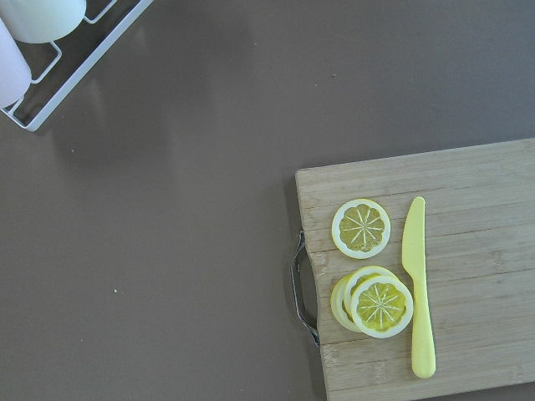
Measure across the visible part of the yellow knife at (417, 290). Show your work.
True span: about 16.8 cm
Endpoints: (411, 202), (423, 378)
Span in the image = sqrt((423 - 411)^2 + (378 - 202)^2) = 176 px
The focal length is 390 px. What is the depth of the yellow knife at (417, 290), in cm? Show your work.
Distance from the camera = focal length * true span / span in the image = 390 * 16.8 / 176 = 37.2 cm
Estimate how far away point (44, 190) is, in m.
0.404
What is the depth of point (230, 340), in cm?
39.1
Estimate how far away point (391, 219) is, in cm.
38.6
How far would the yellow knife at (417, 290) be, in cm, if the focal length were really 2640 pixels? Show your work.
Distance from the camera = focal length * true span / span in the image = 2640 * 16.8 / 176 = 252.0 cm
